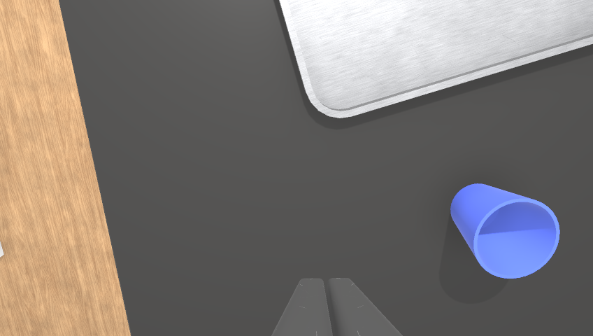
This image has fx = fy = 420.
- viewer distance to the cup @ (x=505, y=230): 0.405 m.
- viewer distance to the spot at (x=75, y=49): 0.373 m.
- viewer distance to the spot at (x=91, y=255): 1.344 m.
- viewer distance to the spot at (x=492, y=265): 0.367 m.
- viewer distance to the spot at (x=390, y=154): 0.408 m.
- viewer distance to the spot at (x=373, y=22): 0.373 m.
